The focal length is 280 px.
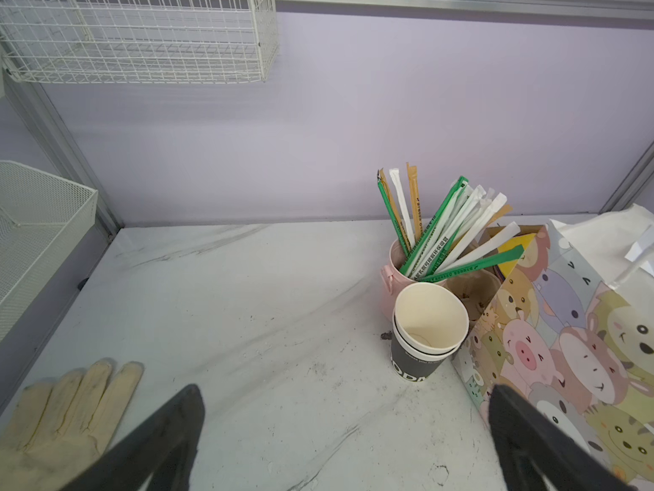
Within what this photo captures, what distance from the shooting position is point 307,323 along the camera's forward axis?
0.48 m

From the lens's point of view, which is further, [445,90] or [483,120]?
[483,120]

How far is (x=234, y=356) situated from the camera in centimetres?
44.4

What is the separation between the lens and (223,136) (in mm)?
547

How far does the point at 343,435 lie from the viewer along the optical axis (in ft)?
1.22

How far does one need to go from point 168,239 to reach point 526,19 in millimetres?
738

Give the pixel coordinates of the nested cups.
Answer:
[428,333]

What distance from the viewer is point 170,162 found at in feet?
1.91

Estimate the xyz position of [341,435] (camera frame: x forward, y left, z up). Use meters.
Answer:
(0.370, -0.021, -0.227)

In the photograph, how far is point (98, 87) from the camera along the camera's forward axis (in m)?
0.49

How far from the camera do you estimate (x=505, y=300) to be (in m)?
0.29

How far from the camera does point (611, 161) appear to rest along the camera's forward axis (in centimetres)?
59.2

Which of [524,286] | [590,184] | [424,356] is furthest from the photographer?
[590,184]

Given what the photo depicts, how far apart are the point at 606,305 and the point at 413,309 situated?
212 mm

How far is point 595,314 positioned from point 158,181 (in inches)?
27.62

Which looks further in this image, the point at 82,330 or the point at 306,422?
the point at 82,330

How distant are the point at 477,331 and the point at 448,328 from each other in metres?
0.03

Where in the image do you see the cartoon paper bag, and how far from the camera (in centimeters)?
(588, 341), 20.4 centimeters

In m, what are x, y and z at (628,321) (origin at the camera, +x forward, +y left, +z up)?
(0.176, -0.202, -0.048)
